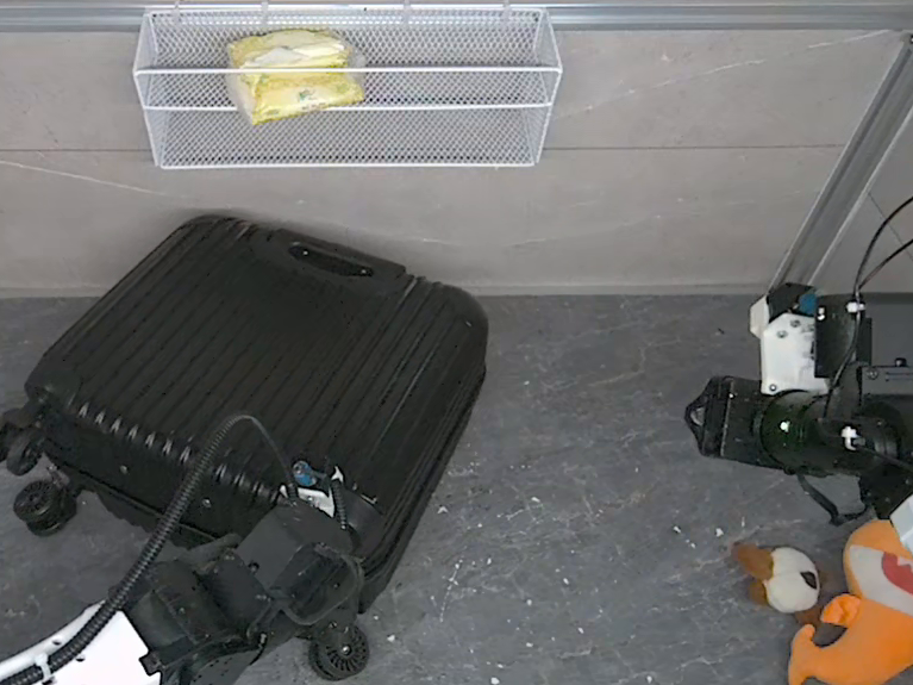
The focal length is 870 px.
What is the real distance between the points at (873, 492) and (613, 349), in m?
0.643
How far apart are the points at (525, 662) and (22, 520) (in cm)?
57.1
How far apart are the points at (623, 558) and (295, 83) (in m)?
0.626
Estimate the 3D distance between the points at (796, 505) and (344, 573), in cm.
63.1
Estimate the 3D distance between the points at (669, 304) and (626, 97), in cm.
32.7
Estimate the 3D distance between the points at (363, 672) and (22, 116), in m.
0.754
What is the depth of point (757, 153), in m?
1.098
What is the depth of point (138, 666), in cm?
51.2
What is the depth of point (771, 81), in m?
1.024
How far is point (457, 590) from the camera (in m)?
0.948
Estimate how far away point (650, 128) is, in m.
1.063
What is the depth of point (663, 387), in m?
1.136
